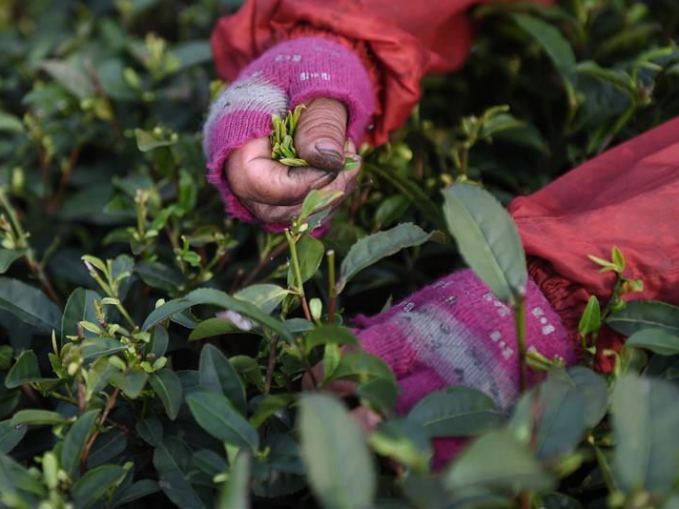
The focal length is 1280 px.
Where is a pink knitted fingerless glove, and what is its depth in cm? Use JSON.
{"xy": [461, 338], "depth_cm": 64.4}
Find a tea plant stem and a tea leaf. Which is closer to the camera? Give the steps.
Tea plant stem: pixel (29, 250), depth ≈ 73.9 cm
Tea leaf: pixel (486, 240), depth ≈ 59.2 cm
Comparison: 59.2 < 73.9
Closer to the camera: tea leaf
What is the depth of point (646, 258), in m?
0.673
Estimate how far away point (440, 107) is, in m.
0.934
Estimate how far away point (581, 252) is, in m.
0.672
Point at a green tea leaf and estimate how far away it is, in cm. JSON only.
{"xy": [215, 301], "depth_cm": 58.7}
